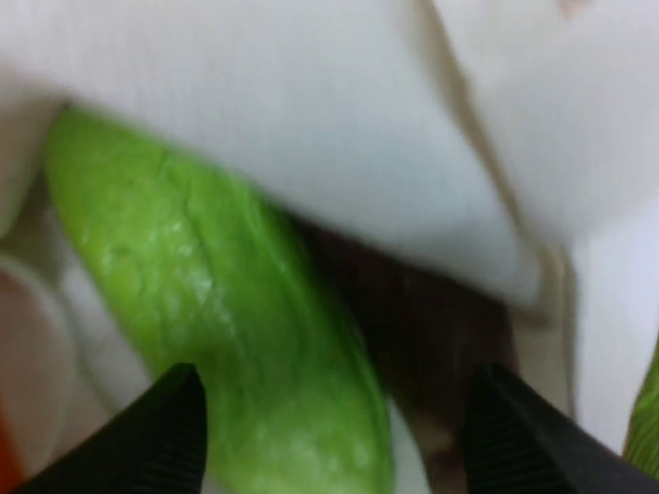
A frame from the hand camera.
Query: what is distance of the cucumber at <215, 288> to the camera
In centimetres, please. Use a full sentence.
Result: The estimated depth of the cucumber at <215, 288> from the camera is 12.4 cm.
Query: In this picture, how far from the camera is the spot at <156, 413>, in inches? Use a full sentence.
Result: The camera sees the spot at <156, 413> at a depth of 3.6 in.
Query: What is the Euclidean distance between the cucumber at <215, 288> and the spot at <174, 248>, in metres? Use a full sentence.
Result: Measured point to point, the cucumber at <215, 288> and the spot at <174, 248> are 0.012 m apart.
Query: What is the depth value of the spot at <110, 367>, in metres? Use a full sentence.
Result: In this image, the depth of the spot at <110, 367> is roughly 0.156 m.
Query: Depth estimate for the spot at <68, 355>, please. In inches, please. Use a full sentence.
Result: From the lens, the spot at <68, 355> is about 6.0 in away.
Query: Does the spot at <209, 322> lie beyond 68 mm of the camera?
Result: Yes
